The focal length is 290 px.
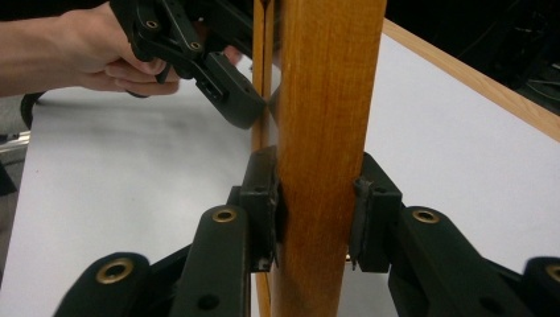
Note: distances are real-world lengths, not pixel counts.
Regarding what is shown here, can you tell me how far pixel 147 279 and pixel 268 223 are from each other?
3.0 centimetres

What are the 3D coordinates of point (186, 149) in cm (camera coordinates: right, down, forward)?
(-9.0, -0.8, 27.9)

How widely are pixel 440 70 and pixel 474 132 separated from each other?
13.6cm

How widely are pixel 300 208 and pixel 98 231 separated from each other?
199 millimetres

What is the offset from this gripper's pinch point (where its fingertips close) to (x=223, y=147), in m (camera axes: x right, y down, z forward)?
(-0.063, -0.017, 0.170)

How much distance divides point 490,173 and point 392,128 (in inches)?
3.87

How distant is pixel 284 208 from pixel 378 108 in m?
0.285

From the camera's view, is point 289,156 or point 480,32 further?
point 480,32

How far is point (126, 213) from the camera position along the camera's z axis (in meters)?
0.226

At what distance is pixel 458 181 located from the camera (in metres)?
0.259

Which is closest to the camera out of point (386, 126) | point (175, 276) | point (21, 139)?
point (175, 276)

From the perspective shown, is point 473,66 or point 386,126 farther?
point 473,66

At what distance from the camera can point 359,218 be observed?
0.259ft

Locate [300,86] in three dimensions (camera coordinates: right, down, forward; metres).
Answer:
(0.005, -0.017, 0.070)

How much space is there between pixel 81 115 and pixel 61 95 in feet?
0.178

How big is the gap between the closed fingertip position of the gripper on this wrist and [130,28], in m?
0.122

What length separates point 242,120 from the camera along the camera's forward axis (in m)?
0.155

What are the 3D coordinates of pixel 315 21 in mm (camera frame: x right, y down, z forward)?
(8, -31, 65)

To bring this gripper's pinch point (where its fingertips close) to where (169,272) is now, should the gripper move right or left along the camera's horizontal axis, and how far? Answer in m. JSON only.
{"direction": "left", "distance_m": 0.034}

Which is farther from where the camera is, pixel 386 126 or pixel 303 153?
pixel 386 126

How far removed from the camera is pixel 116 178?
250 millimetres

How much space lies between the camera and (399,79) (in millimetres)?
381

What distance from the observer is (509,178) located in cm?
26.3

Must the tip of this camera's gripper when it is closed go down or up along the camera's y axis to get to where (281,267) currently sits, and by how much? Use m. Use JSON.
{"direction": "down", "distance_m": 0.028}

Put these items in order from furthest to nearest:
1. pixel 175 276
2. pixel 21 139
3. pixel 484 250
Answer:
1. pixel 21 139
2. pixel 484 250
3. pixel 175 276

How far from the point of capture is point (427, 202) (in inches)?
9.53

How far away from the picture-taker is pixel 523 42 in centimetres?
142.9
